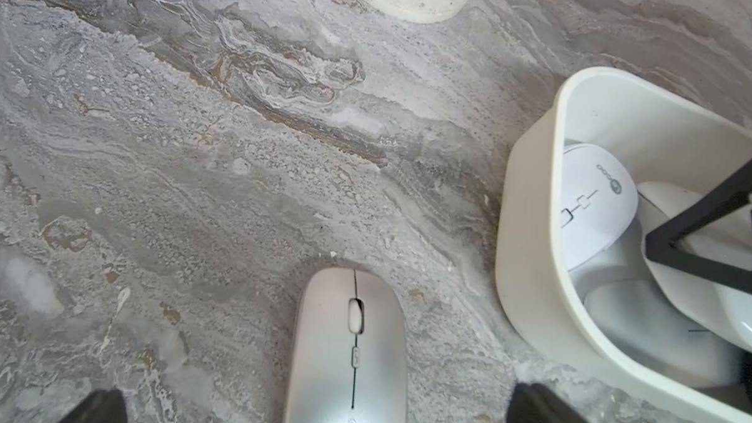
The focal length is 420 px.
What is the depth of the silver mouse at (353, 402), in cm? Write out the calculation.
Actual span ≈ 5.3 cm
Endpoints: (287, 395), (406, 409)
Span in pixels = √((406 - 287)² + (409 - 395)²) = 120 px
Depth = focal length · actual span / span in pixels = 420 · 5.3 / 120 = 18.6 cm
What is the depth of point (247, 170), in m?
0.242
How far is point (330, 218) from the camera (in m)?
0.242
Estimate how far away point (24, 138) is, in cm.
22.1
